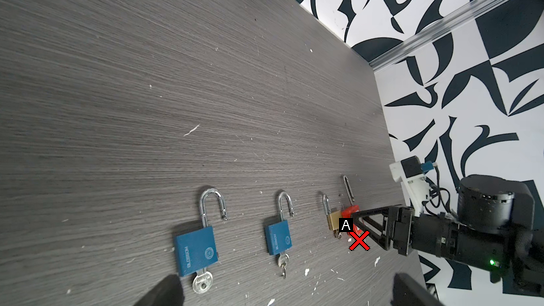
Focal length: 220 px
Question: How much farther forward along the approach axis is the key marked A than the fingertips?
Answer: 274 mm

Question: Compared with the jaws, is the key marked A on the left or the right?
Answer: right

